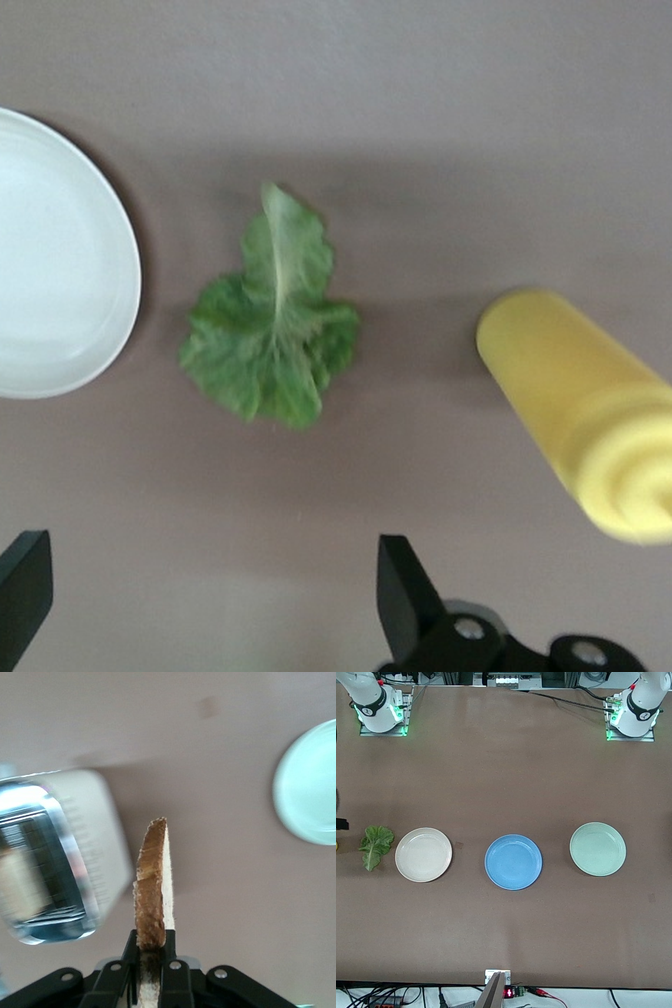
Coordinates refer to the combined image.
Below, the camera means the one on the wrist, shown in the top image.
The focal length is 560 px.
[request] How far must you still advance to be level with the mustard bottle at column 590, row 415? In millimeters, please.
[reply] 76
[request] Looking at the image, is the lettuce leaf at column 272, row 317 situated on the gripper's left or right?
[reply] right
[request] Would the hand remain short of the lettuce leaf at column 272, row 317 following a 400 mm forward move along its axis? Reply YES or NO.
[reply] NO
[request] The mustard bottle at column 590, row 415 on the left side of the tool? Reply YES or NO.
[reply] NO
